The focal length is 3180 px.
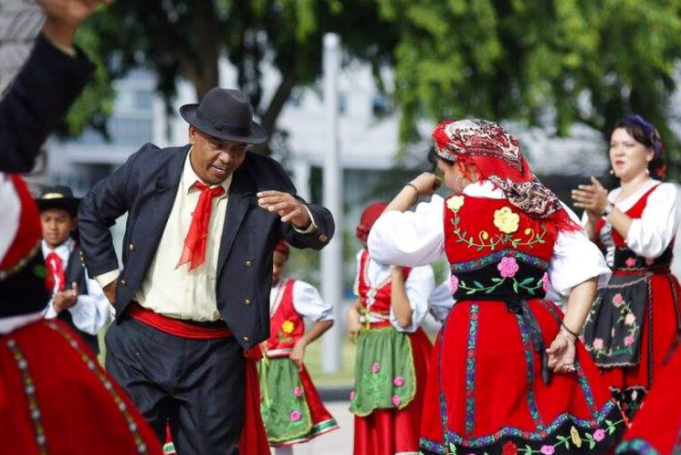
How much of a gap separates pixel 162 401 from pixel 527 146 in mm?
33332

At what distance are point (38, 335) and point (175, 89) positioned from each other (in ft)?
125

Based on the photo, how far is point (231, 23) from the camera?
3993 cm

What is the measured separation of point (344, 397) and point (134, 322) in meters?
18.4

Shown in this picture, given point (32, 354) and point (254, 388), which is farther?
point (254, 388)

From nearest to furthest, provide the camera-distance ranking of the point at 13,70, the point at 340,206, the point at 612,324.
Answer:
1. the point at 612,324
2. the point at 13,70
3. the point at 340,206

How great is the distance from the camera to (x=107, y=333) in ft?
40.6

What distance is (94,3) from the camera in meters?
7.15

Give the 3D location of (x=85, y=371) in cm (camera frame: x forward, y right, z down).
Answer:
(775, -62, 35)

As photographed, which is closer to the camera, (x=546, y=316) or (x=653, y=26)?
(x=546, y=316)

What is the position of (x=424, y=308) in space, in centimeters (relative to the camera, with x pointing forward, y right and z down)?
(1666, 44, 42)

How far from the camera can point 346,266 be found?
60470 mm

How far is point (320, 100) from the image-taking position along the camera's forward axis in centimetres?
4541

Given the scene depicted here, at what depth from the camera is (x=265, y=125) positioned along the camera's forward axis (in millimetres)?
42308

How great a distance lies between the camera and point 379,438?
16.5 metres

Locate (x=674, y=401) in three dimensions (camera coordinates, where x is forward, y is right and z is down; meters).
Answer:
(8.30, 0.87, 0.45)

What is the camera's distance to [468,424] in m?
11.6

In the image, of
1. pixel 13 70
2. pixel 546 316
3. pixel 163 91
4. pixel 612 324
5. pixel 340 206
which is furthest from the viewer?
pixel 163 91

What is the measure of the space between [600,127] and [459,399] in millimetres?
30244

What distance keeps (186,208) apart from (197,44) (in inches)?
1133

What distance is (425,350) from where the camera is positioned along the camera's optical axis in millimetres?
16908

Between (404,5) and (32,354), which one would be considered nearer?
(32,354)

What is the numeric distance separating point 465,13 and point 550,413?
81.2 ft
